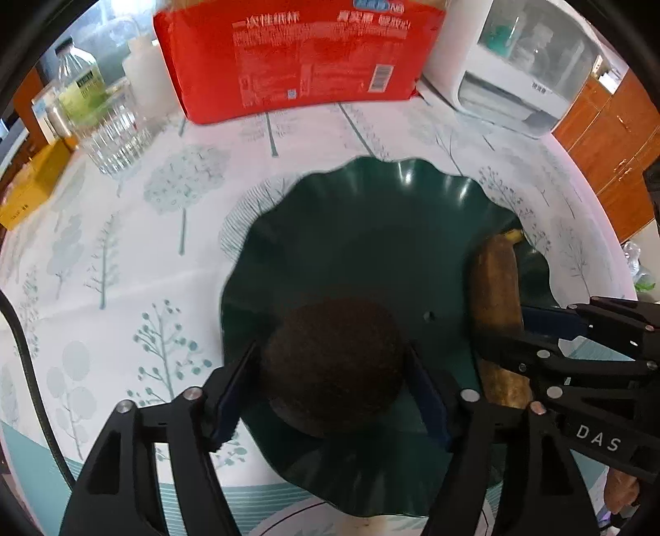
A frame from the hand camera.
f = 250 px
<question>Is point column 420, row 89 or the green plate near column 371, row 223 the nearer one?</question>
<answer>the green plate near column 371, row 223</answer>
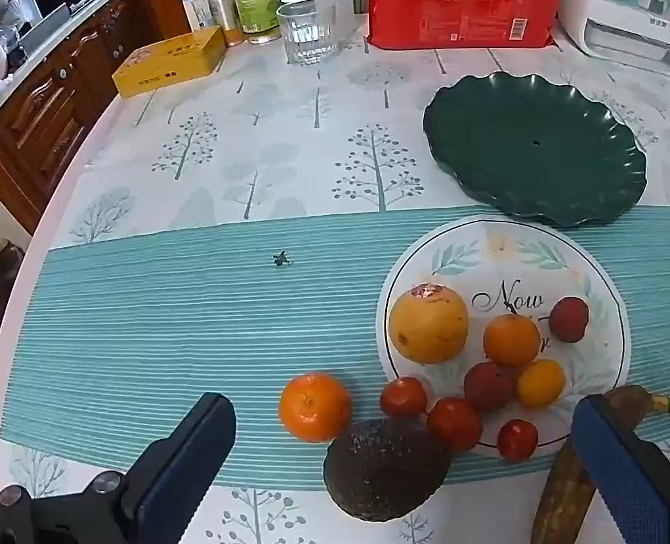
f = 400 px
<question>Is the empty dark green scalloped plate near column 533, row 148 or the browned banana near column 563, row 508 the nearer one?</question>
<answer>the browned banana</answer>
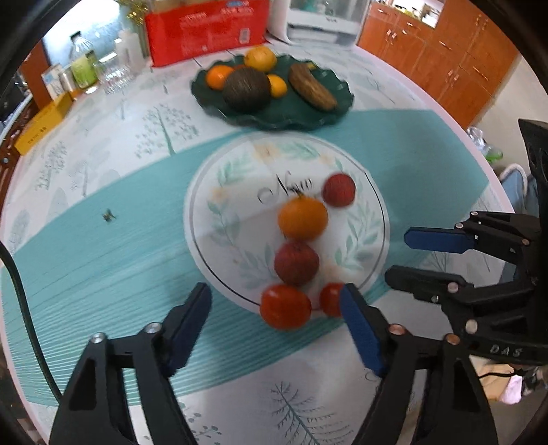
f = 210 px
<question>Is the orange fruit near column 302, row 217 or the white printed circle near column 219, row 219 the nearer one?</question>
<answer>the orange fruit</answer>
